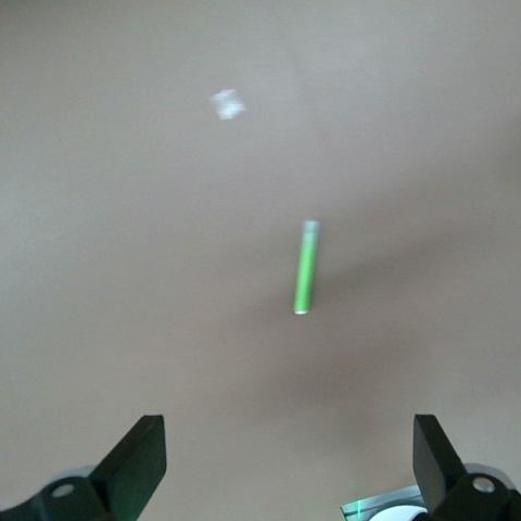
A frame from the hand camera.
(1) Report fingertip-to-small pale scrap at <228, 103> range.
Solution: roughly 44.8 centimeters
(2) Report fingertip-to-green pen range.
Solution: roughly 40.4 centimeters
